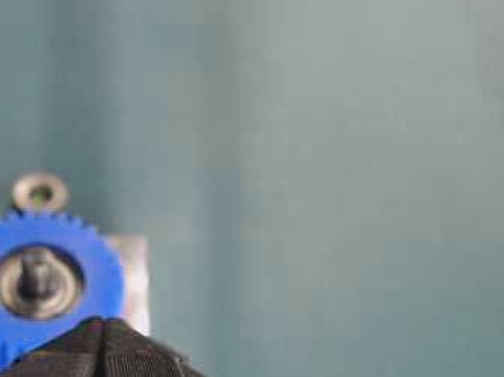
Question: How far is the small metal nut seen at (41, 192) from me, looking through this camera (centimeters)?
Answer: 45.1

